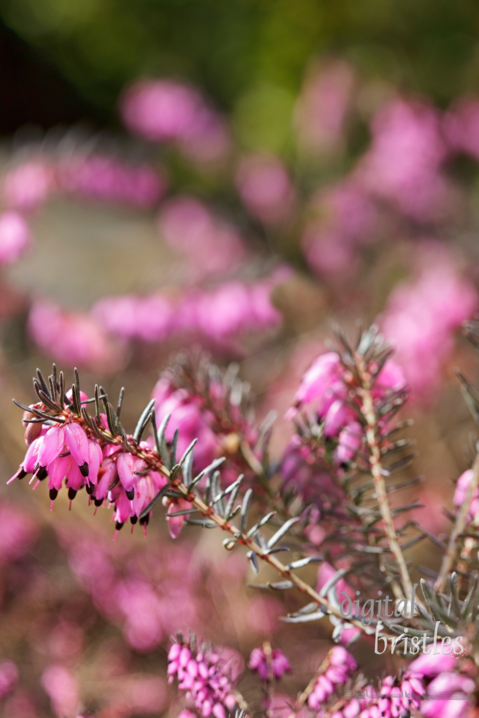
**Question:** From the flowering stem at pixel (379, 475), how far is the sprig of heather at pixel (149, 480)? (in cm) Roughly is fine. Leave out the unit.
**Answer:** 4

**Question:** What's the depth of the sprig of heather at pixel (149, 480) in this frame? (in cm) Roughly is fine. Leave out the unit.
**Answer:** 14

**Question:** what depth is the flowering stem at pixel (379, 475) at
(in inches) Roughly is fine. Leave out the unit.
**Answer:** 6

